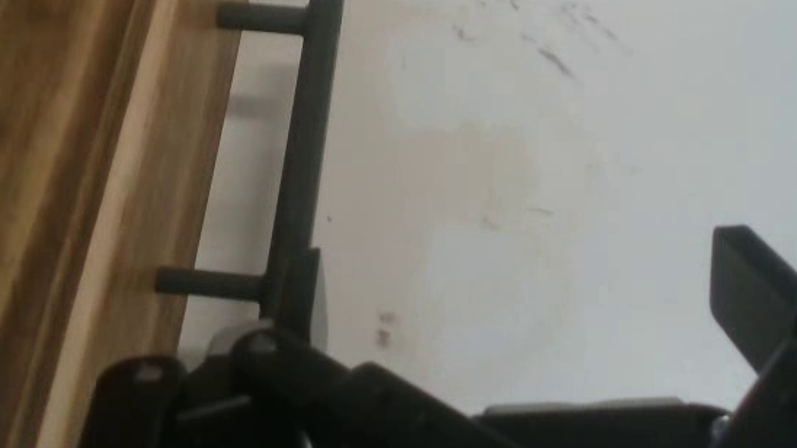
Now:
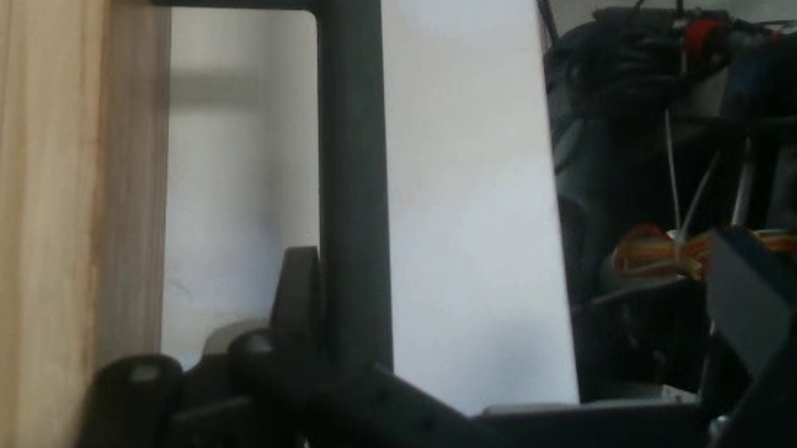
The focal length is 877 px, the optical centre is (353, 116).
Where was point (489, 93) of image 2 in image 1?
out of view
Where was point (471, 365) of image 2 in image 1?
out of view
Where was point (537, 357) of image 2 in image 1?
out of view
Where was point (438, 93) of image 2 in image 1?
out of view
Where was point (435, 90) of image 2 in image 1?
out of view
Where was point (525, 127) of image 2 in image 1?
out of view
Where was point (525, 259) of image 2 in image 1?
out of view
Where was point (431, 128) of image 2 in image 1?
out of view
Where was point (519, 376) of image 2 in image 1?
out of view
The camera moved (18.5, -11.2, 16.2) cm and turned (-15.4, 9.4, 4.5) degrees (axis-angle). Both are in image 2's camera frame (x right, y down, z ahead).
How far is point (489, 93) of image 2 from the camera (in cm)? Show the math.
Same point in image 1: out of view, so can't triangulate
Depth by eye ≈ 28.9 cm
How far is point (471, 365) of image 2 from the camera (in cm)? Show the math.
Same point in image 1: out of view, so can't triangulate
Depth by eye ≈ 26.6 cm
